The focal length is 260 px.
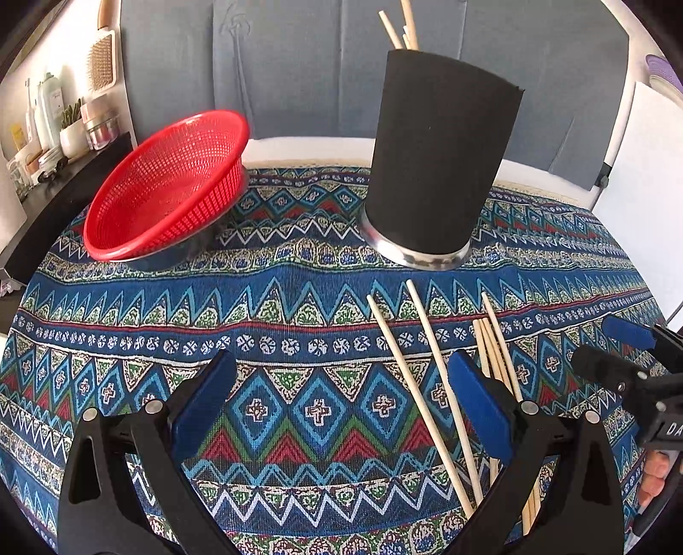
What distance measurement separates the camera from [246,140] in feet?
0.554

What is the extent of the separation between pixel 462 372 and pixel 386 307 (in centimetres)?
9.4

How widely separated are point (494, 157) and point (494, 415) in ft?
0.553

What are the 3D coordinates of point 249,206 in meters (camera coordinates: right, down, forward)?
(-0.096, -0.076, 0.262)

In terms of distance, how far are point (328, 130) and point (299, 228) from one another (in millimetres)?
274

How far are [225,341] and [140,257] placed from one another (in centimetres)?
8.5

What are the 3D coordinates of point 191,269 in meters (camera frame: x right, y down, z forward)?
(-0.124, -0.007, 0.196)

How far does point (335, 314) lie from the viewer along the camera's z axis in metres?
0.180

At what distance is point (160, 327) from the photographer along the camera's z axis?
6.16 inches

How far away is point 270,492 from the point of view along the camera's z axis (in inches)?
3.93

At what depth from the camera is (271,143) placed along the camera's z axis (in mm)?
404

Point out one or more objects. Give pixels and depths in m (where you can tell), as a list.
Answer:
- red mesh basket [170, 183]
- tall black holder [435, 162]: 0.158 m
- dark shelf [65, 170]

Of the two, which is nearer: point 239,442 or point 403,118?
point 239,442

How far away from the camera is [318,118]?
1.265 feet

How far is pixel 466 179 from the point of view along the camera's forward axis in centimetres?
16.2

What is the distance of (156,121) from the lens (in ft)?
1.069

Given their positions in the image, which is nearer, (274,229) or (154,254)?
(154,254)

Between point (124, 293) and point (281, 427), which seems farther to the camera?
point (124, 293)
